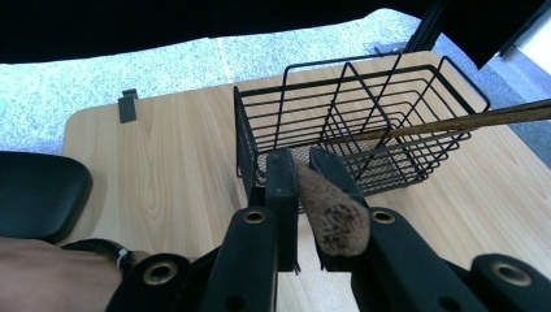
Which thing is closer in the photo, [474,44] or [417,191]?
[417,191]

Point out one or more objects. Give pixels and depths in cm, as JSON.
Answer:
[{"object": "brown wooden chopstick", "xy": [455, 122], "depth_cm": 24.0}]

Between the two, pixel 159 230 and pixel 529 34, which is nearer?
pixel 159 230

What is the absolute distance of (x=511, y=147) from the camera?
0.395 m

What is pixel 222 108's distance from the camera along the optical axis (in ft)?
1.297

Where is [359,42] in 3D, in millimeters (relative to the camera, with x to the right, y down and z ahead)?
(462, -619, 1539)

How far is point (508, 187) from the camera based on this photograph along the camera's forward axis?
0.356 meters

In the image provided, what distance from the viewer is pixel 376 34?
1593 mm

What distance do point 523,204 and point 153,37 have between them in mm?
1213

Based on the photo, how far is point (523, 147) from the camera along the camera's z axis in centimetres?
39.7

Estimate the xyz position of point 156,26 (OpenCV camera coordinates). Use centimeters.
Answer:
(-45.1, -49.2, 107.1)

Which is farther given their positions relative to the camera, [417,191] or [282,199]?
[417,191]

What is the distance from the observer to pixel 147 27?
41.94 inches

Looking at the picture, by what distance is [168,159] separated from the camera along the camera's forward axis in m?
0.346

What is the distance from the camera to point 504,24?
1083mm

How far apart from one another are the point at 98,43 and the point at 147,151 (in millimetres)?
955

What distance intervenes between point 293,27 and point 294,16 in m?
0.059

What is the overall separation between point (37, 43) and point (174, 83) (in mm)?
485
